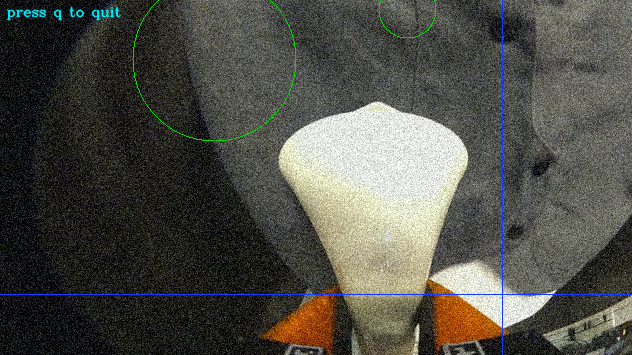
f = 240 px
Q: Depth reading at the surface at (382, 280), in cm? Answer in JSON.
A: {"value_cm": 10.3}
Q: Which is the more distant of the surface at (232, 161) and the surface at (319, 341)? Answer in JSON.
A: {"value": "surface at (232, 161)"}
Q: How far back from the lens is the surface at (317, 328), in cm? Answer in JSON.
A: {"value_cm": 8.8}
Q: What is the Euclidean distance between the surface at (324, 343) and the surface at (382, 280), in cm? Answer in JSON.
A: {"value_cm": 4.6}
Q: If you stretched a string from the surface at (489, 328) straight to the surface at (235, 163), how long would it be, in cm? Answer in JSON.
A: {"value_cm": 19.6}
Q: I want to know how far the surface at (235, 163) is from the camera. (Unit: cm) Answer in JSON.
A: {"value_cm": 18.0}
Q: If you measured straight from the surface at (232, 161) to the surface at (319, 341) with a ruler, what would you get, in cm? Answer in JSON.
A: {"value_cm": 15.1}
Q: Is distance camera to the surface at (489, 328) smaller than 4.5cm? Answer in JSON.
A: {"value": false}
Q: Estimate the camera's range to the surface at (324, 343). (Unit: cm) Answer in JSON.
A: {"value_cm": 7.6}
